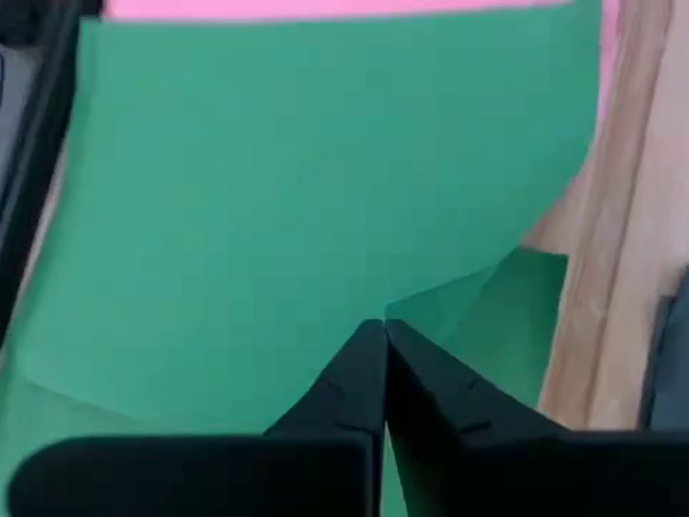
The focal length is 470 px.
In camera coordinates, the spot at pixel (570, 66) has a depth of 9.2 inches.
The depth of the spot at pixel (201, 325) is 10.5 inches.
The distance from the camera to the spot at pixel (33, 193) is 12.0 inches.
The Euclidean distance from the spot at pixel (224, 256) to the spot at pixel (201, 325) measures 1.6 inches.
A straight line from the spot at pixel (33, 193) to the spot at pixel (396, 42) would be 9.9 inches long.
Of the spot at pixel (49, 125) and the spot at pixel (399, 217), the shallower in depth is the spot at pixel (399, 217).
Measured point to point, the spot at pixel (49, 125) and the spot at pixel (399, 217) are 9.6 inches apart.
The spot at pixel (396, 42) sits 10.2 inches from the camera.
